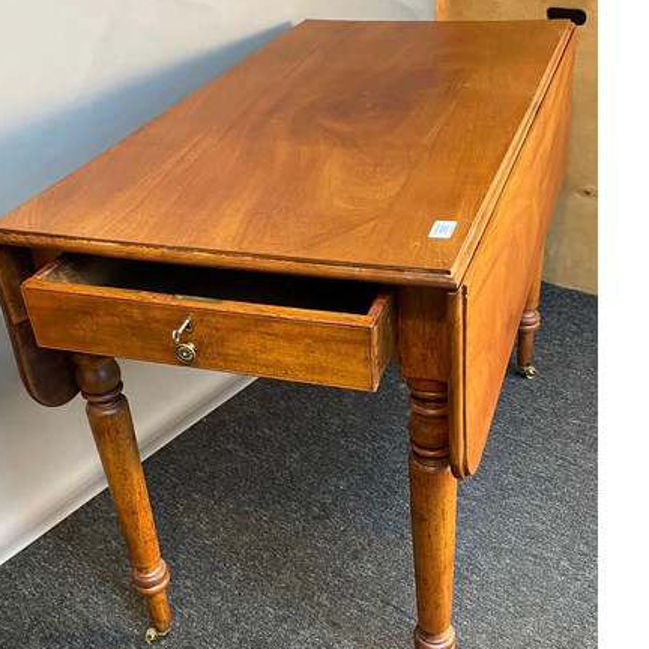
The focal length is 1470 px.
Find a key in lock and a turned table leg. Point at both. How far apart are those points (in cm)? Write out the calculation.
Key in lock: at (182, 346), depth ~ 183.9 cm
Turned table leg: at (433, 531), depth ~ 199.2 cm
Gap in the image plane ~ 41.3 cm
Depth gap = 199.2 - 183.9 = 15.3 cm
Total distance = sqrt(gap in the image plane**2 + depth gap**2) = sqrt(41.3**2 + 15.3**2) = 44.0 cm
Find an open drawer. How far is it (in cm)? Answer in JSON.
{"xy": [215, 317], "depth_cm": 180.6}
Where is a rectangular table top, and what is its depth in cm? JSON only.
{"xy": [317, 155], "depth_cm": 206.5}
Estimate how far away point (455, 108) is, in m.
2.166
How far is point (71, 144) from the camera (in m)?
2.356
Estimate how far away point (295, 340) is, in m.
1.783
